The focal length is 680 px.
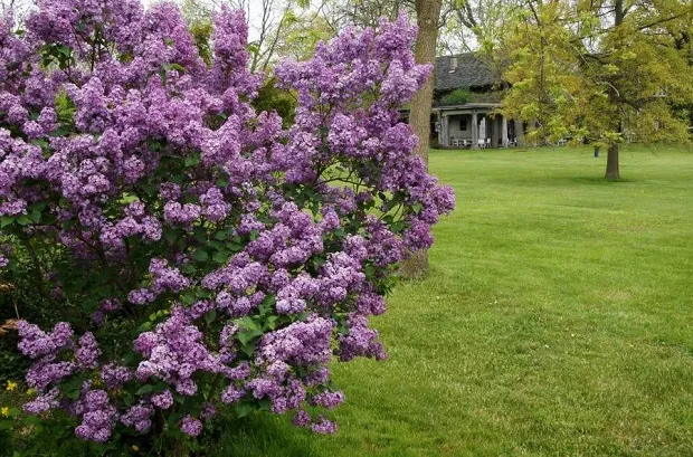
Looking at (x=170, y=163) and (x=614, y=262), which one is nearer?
(x=170, y=163)

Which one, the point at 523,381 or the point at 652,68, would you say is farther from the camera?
the point at 652,68

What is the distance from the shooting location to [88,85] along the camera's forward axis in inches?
123

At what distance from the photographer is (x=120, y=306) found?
149 inches

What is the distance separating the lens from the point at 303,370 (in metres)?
3.09

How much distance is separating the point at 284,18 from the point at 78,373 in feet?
18.0

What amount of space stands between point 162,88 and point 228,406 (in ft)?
7.80

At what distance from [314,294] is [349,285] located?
11.8 inches

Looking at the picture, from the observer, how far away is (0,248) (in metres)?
3.81

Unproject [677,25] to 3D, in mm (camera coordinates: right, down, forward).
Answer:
(12019, -7378, 24641)

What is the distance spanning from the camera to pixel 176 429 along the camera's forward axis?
3.66 metres

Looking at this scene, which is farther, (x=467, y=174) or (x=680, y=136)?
(x=467, y=174)

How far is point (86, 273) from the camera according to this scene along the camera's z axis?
370cm

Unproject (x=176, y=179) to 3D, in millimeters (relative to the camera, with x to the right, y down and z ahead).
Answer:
(-828, -239, 3301)

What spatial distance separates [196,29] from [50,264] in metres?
4.37

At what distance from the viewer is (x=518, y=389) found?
6328mm

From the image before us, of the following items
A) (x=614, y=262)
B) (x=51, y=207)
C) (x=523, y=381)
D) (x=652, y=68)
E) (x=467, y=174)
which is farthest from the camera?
(x=467, y=174)

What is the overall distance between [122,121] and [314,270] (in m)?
1.19

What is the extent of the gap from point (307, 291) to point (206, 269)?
60cm

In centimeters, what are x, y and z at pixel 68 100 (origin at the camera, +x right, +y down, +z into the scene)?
(-154, -71, 376)

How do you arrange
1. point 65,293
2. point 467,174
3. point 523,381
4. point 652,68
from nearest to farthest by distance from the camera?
point 65,293 < point 523,381 < point 652,68 < point 467,174

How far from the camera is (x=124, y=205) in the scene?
11.3ft

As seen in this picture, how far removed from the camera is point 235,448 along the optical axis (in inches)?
181
